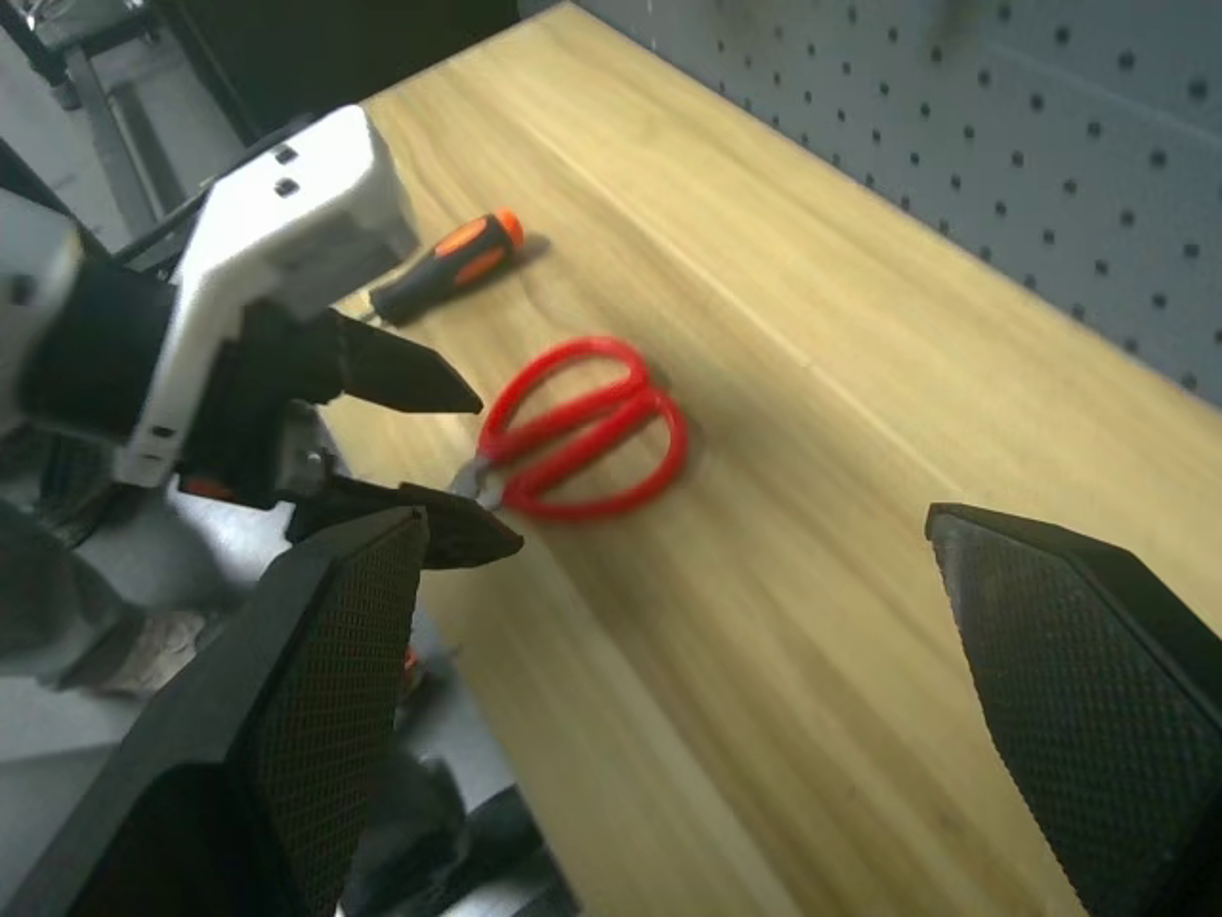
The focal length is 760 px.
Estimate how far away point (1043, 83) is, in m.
0.265
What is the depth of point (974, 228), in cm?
32.9
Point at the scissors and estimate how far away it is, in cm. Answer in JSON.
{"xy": [617, 409], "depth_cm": 33.2}
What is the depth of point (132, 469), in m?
0.196
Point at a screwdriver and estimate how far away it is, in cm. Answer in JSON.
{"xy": [485, 243], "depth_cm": 37.9}
